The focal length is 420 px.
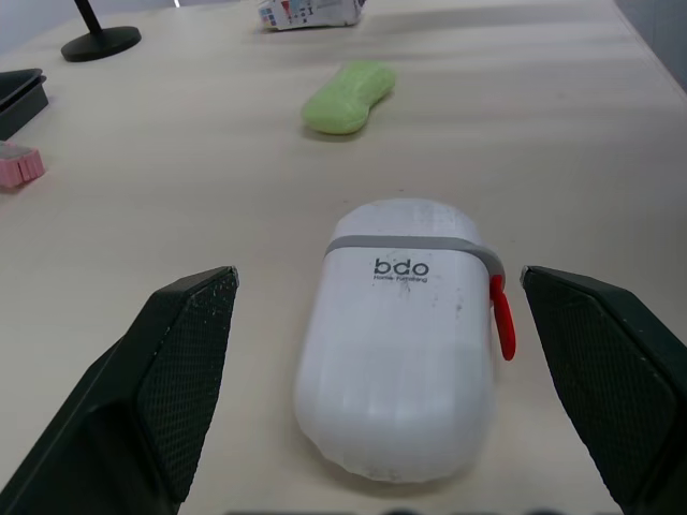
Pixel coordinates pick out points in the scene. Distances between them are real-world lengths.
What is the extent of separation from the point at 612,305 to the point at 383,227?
99 millimetres

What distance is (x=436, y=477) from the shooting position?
0.122 metres

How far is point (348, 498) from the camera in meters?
0.130

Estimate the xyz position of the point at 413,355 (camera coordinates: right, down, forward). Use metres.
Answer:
(0.021, 0.031, 0.126)

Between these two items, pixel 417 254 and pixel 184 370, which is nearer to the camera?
pixel 184 370

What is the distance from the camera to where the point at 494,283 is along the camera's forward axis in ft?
0.518

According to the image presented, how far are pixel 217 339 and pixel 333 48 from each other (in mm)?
394

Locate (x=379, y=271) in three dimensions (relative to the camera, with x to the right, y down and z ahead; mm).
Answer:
(12, 7, 149)

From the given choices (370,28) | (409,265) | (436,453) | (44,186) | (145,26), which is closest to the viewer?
(436,453)

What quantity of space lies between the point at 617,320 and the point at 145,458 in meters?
0.078

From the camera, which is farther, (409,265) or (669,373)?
(409,265)

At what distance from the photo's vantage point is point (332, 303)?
0.146m

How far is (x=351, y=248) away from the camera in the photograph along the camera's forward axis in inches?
6.25

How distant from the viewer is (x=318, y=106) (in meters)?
0.286

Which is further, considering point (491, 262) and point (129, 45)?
point (129, 45)

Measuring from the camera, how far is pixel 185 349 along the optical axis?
0.072 metres

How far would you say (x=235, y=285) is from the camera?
0.327ft

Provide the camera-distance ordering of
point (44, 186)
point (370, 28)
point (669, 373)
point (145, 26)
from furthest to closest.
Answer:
point (145, 26)
point (370, 28)
point (44, 186)
point (669, 373)

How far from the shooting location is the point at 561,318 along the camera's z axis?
85 millimetres

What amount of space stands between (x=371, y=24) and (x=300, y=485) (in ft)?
1.499

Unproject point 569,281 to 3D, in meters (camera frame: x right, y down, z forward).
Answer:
(0.045, 0.006, 0.083)

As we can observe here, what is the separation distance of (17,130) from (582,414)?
1.521 ft
